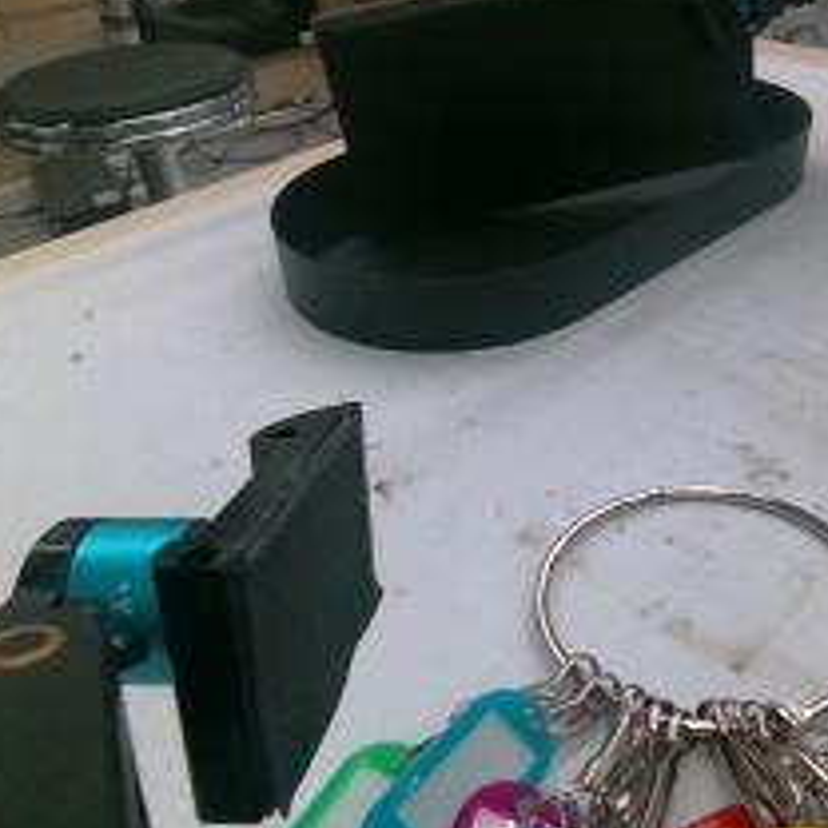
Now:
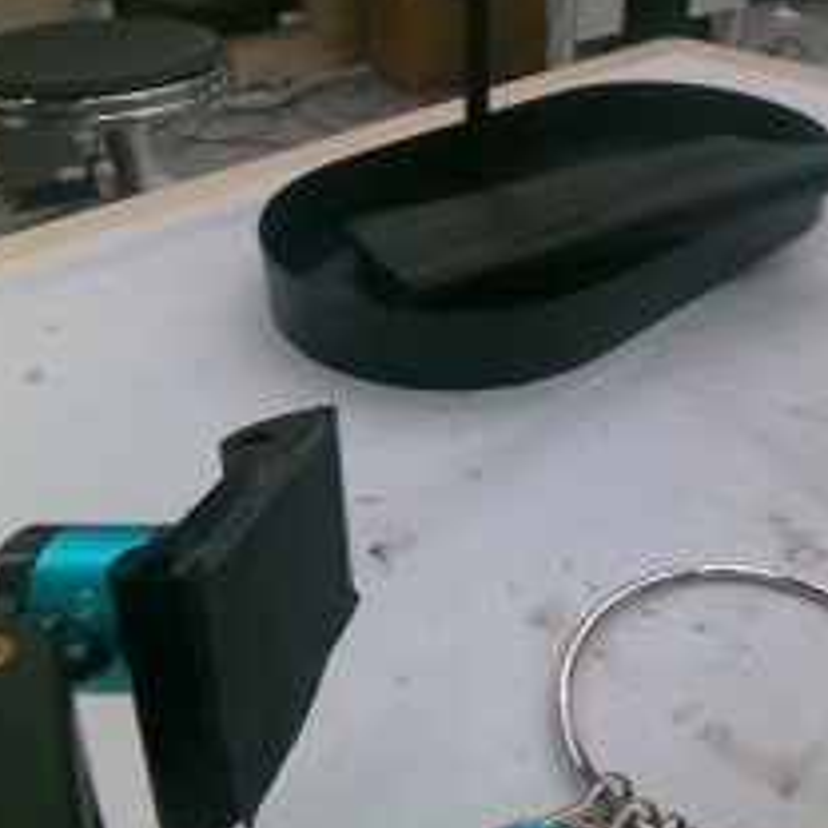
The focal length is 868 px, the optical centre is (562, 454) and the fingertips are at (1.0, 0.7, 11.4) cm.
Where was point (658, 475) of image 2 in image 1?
[636, 415]
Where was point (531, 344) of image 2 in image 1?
[522, 307]
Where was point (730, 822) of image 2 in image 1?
[685, 691]
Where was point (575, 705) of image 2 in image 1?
[552, 605]
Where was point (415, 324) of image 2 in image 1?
[416, 295]
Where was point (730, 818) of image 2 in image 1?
[685, 689]
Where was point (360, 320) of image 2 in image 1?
[366, 294]
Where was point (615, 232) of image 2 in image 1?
[596, 202]
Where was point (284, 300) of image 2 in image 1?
[297, 280]
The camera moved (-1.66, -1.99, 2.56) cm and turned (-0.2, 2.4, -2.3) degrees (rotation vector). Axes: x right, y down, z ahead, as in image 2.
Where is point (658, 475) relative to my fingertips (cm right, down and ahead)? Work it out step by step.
Match in image 1: (636, 415)
Lens distortion: small
Corrected for the turn = (636, 415) rotated by (0.2, -2.4, 2.3) degrees = (601, 414)
Disparity in y = 414 − 475 = -61 px
Pixels from centre = 414 − 454 = -40 px
Depth = (focal length × move down − pixels from centre × move ahead) / disparity = (868 × (-1.99) − (-40) × 2.56) / (-61) = (-1727.32 − (-102.4)) / (-61) = -1624.92 / (-61) = 26.6 cm
Right of the camera = (x − centre x) × depth / focal length = (658 − 562) × 26.6 / 868 = 2.9 cm
Down from the camera = (y − centre y) × depth / focal length = (475 − 454) × 26.6 / 868 = 0.6 cm
From the fingertips = (right, down, depth) − fingertips = (2.9, 0.6, 26.6) − (1.0, 0.7, 11.4) = (1.9, -0.1, 15.2) cm
Would closing now pinch that exact spot? no
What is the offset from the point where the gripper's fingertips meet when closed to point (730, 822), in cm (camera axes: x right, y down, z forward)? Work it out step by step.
Match in image 1: (685, 691)
Lens distortion: small
Corrected for the turn = (685, 691) rotated by (0.2, -2.4, 2.3) degrees = (639, 691)
Disparity in y = 691 − 822 = -131 px
Pixels from centre = 691 − 454 = 237 px
Depth = (focal length × move down − pixels from centre × move ahead) / disparity = (868 × (-1.99) − 237 × 2.56) / (-131) = (-1727.32 − 606.72) / (-131) = -2334.04 / (-131) = 17.8 cm
Right of the camera = (x − centre x) × depth / focal length = (730 − 562) × 17.8 / 868 = 3.4 cm
Down from the camera = (y − centre y) × depth / focal length = (822 − 454) × 17.8 / 868 = 7.5 cm
From the fingertips = (right, down, depth) − fingertips = (3.4, 7.5, 17.8) − (1.0, 0.7, 11.4) = (2.4, 6.8, 6.4) cm
Would closing now pinch that exact spot? no
